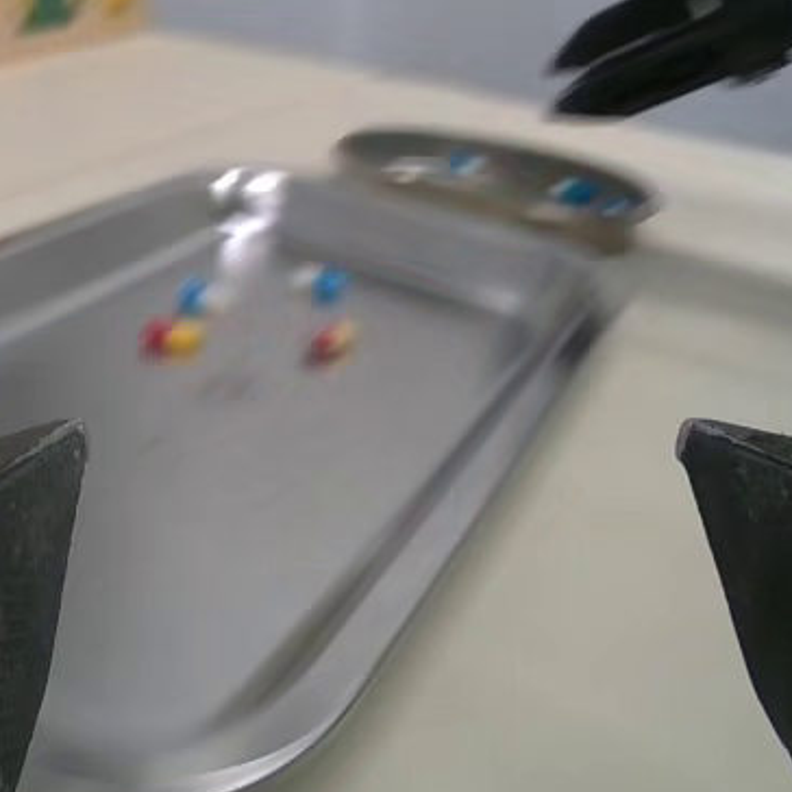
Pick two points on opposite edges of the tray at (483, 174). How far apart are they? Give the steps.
Real size ≈ 17.2 cm
Opposite edges: (348, 135), (642, 221)
Apparent size = √((642 - 348)² + (221 - 135)²) = 306 px
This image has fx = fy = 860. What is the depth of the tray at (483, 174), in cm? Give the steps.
Distance = focal length × real size / apparent size = 860 × 17.2 / 306 = 48.3 cm
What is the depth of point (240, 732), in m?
0.148
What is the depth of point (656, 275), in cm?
41.8
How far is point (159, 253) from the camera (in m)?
0.376
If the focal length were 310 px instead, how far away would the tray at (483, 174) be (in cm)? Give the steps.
Distance = focal length × real size / apparent size = 310 × 17.2 / 306 = 17.4 cm
